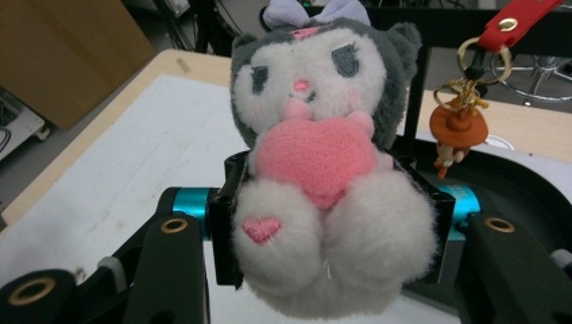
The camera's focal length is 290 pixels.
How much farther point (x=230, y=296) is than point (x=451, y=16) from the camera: 13cm.
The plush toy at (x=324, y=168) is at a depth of 7cm.
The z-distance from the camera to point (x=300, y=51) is 9cm.
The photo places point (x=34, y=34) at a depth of 140cm.
